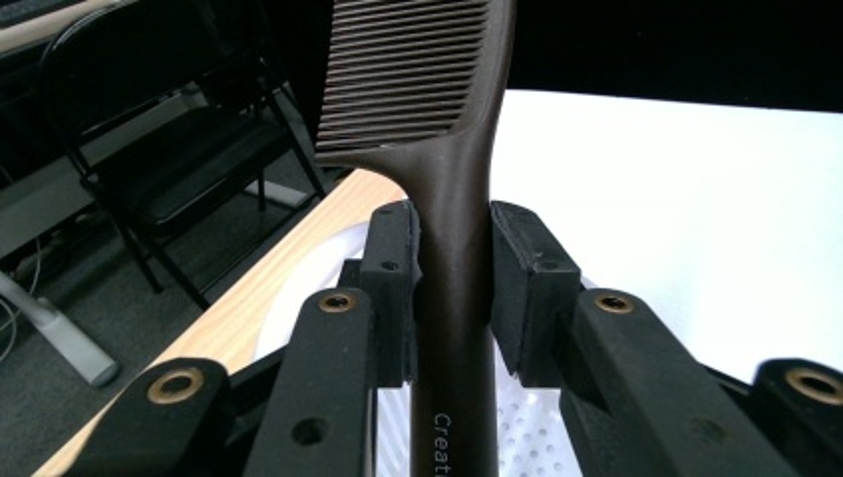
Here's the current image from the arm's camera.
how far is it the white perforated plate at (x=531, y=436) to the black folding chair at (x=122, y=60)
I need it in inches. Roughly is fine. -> Estimated: 34 inches.
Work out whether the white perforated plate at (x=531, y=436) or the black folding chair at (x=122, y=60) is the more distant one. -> It would be the black folding chair.
